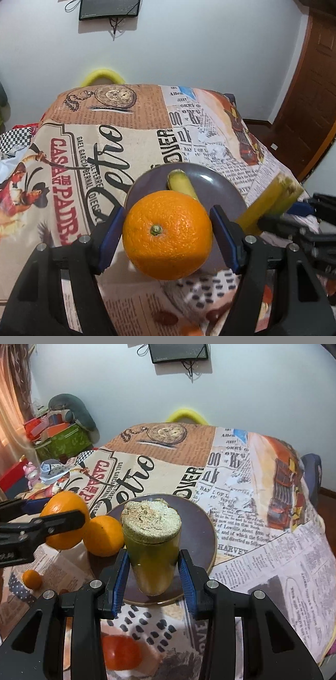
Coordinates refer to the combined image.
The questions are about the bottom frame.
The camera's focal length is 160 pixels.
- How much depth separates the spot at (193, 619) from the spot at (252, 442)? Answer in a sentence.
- From the camera, the spot at (252, 442) is more distant than the spot at (193, 619) by 0.230 m.
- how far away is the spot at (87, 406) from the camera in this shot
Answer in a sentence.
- The camera is separated from the spot at (87, 406) by 1.172 m.
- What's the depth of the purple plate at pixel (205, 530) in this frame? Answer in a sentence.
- The purple plate at pixel (205, 530) sits 0.234 m from the camera.
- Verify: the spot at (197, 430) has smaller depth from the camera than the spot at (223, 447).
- nope
